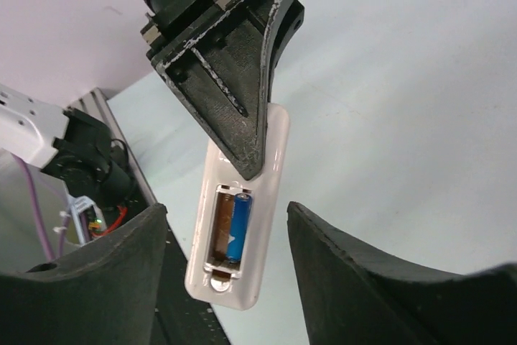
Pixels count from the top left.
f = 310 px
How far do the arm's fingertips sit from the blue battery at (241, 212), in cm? 3.9 centimetres
